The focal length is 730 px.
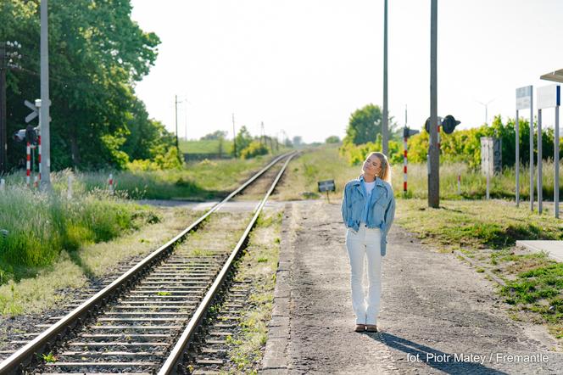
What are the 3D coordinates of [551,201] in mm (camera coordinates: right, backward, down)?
(8682, -23359, 450)

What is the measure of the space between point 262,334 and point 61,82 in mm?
30445

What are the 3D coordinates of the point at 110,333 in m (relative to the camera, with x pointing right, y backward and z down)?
(-1.81, -7.70, 1.54)

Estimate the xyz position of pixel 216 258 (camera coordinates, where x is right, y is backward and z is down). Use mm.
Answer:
(-1154, -12930, 1260)

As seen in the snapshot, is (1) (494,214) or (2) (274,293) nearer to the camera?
(2) (274,293)

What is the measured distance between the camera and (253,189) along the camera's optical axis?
3425 centimetres

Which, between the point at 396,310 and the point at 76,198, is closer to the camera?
the point at 396,310

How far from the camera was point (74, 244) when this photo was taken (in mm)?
13812

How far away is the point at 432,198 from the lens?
1973 cm

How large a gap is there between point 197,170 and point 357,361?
44.9m

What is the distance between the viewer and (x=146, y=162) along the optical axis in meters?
53.4

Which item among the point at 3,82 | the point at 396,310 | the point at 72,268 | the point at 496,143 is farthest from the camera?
the point at 496,143

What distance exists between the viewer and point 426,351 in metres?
6.43

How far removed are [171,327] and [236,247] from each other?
5800 millimetres

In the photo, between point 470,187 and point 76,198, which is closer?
point 76,198

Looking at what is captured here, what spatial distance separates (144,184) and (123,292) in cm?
2132

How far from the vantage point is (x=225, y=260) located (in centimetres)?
1267

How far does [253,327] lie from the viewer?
7656 millimetres

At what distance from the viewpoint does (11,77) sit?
3247 centimetres

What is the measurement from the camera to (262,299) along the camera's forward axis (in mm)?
9148

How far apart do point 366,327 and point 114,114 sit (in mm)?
33914

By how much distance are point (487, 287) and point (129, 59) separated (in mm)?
40024

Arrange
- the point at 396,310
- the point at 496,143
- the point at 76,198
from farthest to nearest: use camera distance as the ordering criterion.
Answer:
the point at 496,143, the point at 76,198, the point at 396,310
